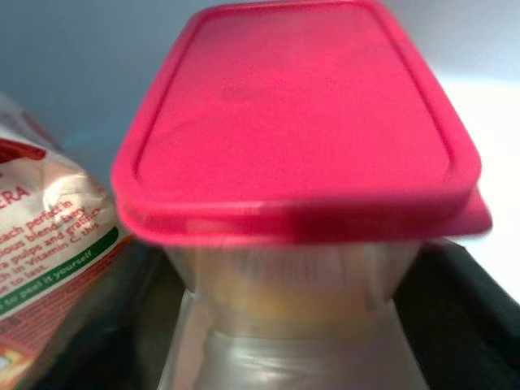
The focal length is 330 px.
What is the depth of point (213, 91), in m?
0.06
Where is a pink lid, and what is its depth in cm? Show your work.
Position in the image: (295, 122)
Opposite edges: (131, 127), (457, 116)
Size in pixels = √((457 − 131)² + (127 − 116)²) = 326 px
True size ≈ 6.2 cm
Distance from the camera = focal length × true size ÷ size in pixels = 330 × 6.2 ÷ 326 = 6.3 cm
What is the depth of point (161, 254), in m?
0.06
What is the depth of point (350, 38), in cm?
7.4
